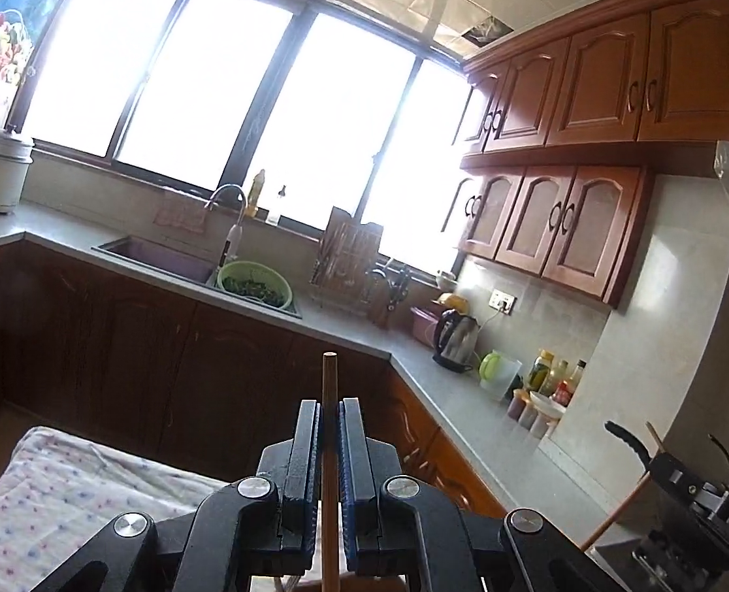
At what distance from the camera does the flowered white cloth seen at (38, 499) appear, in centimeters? 31.5 cm
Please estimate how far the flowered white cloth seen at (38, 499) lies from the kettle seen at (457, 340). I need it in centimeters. 151.3 cm
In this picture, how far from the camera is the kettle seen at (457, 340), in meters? 1.619 m
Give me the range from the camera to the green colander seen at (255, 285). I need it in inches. 63.1 in
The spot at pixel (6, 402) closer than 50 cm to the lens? No
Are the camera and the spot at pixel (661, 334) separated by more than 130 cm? No
